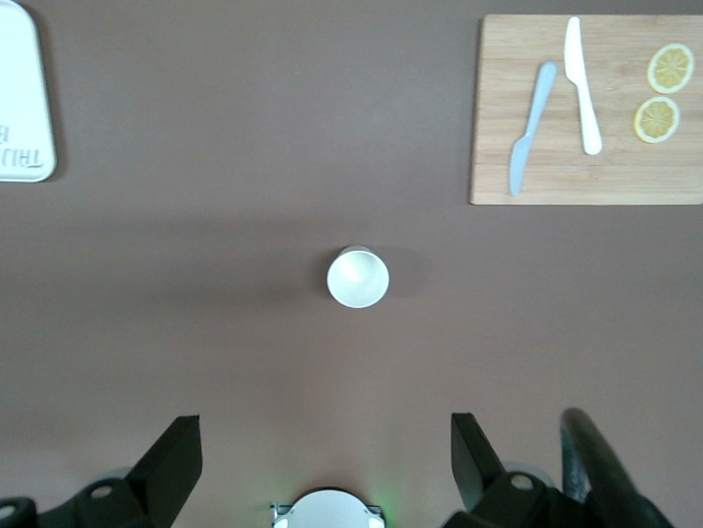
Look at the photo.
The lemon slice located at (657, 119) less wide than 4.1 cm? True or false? False
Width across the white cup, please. 8.3 cm
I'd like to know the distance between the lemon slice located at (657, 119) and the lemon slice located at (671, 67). 6.5 cm
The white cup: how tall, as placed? 7.1 cm
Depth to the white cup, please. 60.1 cm
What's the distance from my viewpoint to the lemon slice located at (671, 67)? 55.5 cm
